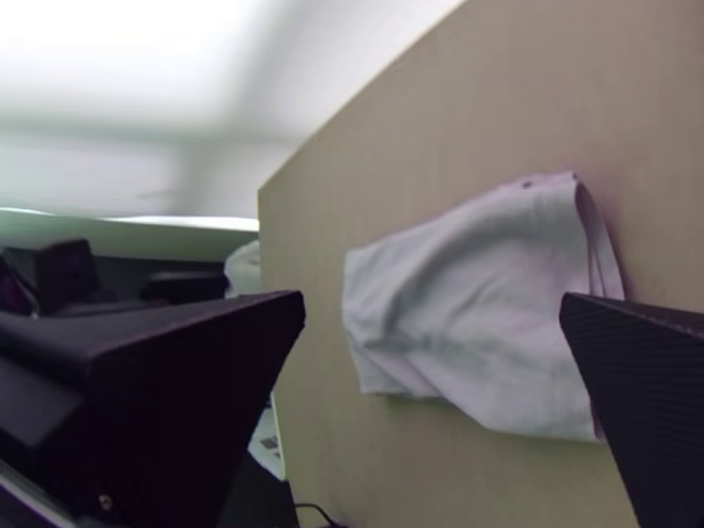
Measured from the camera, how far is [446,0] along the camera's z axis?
1.494ft

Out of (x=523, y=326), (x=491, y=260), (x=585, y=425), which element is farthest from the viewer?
(x=491, y=260)

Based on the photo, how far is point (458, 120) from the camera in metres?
0.374

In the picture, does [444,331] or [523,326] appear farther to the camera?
[444,331]

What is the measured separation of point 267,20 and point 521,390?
0.519 meters

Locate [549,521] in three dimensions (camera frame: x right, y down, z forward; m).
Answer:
(0.154, 0.233, 0.290)

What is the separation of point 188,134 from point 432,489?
0.735 m

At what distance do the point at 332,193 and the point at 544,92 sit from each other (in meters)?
0.365

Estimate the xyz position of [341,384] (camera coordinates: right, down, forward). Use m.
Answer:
(-0.020, 0.174, 0.596)

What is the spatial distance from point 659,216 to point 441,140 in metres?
0.232

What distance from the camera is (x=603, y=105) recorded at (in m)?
0.241

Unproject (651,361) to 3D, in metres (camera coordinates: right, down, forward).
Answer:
(0.051, 0.019, 0.059)

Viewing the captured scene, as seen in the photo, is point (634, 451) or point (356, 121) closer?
point (634, 451)

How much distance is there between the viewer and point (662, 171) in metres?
0.209

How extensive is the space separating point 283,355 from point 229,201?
3.647 feet

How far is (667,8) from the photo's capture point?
182 mm

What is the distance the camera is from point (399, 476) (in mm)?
482

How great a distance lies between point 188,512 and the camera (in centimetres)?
6.5

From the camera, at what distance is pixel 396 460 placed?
1.589 feet

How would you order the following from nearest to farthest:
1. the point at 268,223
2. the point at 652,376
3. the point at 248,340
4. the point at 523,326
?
the point at 652,376
the point at 248,340
the point at 523,326
the point at 268,223

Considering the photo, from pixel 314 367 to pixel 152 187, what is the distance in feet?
2.127

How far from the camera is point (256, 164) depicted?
0.944m

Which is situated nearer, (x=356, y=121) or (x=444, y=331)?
(x=444, y=331)
